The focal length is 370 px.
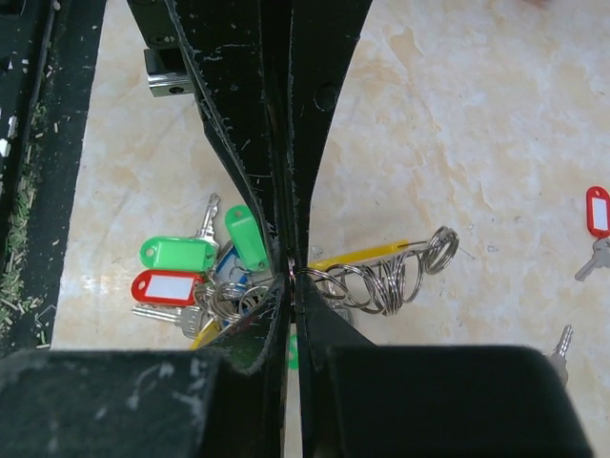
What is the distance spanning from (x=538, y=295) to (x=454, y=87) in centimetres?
19.0

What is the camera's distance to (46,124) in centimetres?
26.5

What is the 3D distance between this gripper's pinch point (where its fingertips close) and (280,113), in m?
0.066

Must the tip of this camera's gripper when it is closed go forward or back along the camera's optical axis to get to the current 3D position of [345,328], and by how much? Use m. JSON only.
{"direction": "back", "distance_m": 0.057}

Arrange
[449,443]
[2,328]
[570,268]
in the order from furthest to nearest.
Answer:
[570,268] > [2,328] > [449,443]

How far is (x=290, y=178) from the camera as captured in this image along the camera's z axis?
0.415 feet

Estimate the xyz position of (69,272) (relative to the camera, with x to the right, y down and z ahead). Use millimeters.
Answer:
(-148, 25, 232)

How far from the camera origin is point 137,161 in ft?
0.842

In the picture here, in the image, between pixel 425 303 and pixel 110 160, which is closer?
pixel 110 160

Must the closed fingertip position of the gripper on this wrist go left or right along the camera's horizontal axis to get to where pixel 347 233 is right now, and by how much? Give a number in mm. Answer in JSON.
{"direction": "right", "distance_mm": 35}

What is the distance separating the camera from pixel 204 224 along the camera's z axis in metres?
0.256

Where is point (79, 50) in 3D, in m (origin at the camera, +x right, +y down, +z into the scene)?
(-0.172, -0.139, 0.282)

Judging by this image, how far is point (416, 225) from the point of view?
29.0 centimetres

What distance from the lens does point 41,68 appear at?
0.879 ft

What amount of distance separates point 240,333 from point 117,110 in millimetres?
236

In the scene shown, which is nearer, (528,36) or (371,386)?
(371,386)

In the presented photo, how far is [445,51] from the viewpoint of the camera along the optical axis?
1.097 ft

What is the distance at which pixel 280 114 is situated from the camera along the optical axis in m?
0.115

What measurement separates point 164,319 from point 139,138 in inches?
4.95

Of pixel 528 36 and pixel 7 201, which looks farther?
pixel 528 36

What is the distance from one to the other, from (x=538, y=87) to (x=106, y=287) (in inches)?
15.85

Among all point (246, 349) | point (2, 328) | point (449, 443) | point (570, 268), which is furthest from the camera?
point (570, 268)

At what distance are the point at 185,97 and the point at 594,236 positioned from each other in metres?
0.360

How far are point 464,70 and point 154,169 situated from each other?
11.00 inches

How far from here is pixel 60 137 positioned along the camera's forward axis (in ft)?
0.870

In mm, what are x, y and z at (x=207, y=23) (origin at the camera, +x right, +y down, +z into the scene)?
(-23, -48, 86)

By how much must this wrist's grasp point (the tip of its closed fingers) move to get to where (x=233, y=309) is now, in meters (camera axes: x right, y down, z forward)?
(-0.040, 0.028, 0.083)
